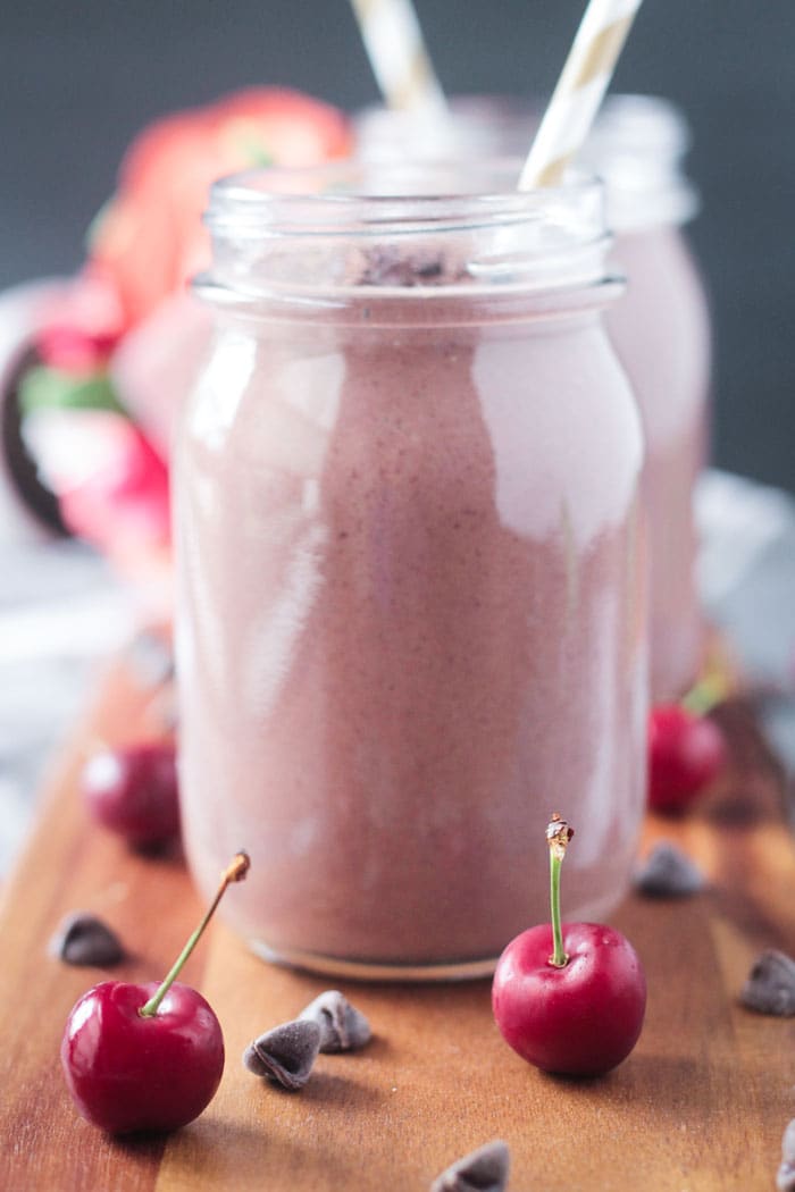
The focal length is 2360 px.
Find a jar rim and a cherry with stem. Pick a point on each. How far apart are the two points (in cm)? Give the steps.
Jar rim: pixel (399, 200), depth ≈ 36.8 cm
Cherry with stem: pixel (147, 1046), depth ≈ 34.0 cm
Difference in the image plane ≈ 13.2 cm
Depth difference = 36.8 - 34.0 = 2.8 cm
Total distance = sqrt(difference in the image plane^2 + depth difference^2) = sqrt(13.2^2 + 2.8^2) = 13.5 cm
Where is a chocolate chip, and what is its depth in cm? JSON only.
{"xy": [337, 1022], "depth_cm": 36.8}
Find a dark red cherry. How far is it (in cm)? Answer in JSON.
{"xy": [135, 791], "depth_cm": 44.1}
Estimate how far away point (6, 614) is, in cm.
60.7
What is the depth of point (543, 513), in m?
0.371
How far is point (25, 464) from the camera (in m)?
0.593
